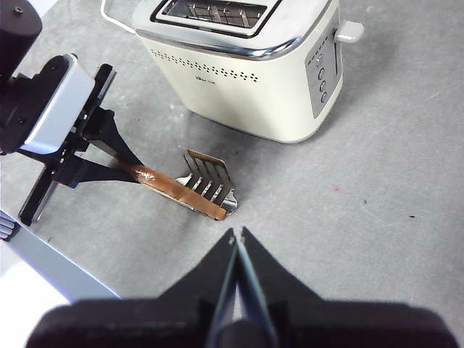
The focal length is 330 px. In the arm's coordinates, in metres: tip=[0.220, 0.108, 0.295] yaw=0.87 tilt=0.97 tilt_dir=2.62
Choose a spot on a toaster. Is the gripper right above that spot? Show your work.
Toaster: pixel (255, 65)
Spot straight below the gripper: (300, 340)
Offset right in the image ≈ -0.008 m
Offset up in the image ≈ 0.235 m
Image right, in the arm's axes = (cos(yaw), sin(yaw)) = (cos(0.87), sin(0.87)) = (0.645, 0.764)
Image up, in the arm's axes = (-sin(yaw), cos(yaw)) = (-0.764, 0.645)
Move = offset right × image right + offset up × image up = -0.008 × (0.645, 0.764) + 0.235 × (-0.764, 0.645) = (-0.185, 0.145) m
Goal = tip + move = (0.220, 0.108) + (-0.185, 0.145) = (0.035, 0.253) m
Distance to move = √((-0.185)² + 0.145²) = 0.235 m
Lined up (within 0.02 m)? 0.235 ≥ 0.02, so no
